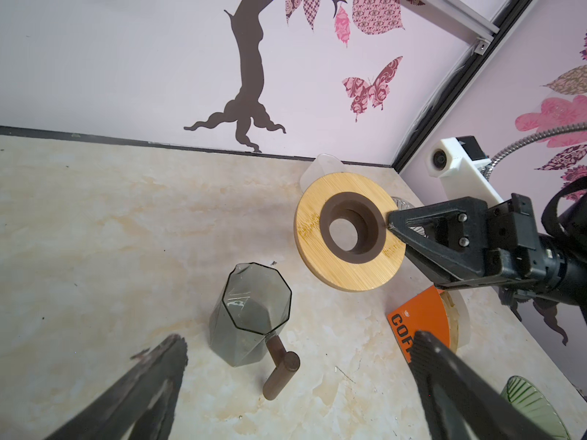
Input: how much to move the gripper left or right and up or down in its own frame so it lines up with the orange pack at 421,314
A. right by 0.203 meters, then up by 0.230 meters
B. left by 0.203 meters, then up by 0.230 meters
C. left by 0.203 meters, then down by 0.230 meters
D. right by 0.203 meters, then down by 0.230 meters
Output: D. right by 0.203 meters, then down by 0.230 meters
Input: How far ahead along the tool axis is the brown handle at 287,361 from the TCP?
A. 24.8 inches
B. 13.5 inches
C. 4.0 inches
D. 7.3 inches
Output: C. 4.0 inches
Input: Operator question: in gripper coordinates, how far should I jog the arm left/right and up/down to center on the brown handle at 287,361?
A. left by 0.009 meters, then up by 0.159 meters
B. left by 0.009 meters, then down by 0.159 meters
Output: B. left by 0.009 meters, then down by 0.159 meters
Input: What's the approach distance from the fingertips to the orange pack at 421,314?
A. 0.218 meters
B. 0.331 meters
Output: A. 0.218 meters
